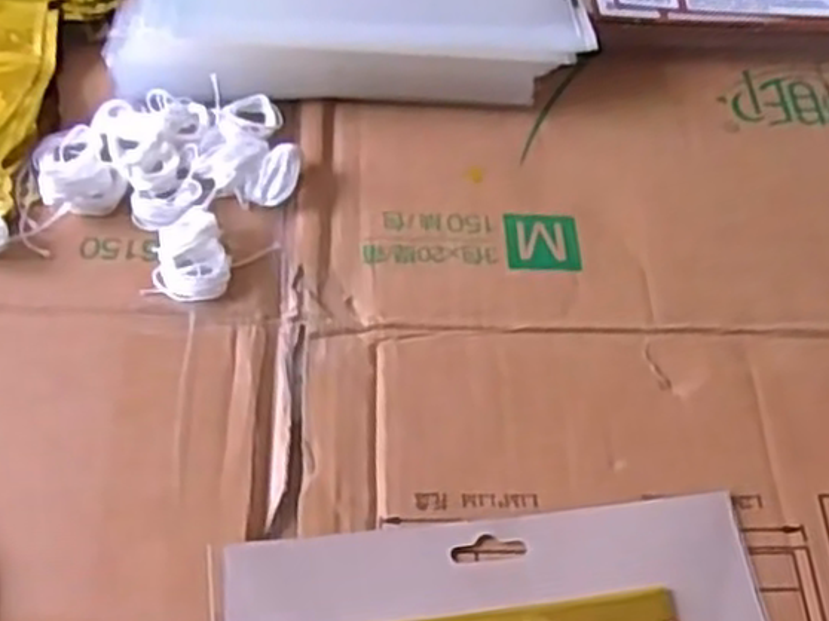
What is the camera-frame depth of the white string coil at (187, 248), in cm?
43.8
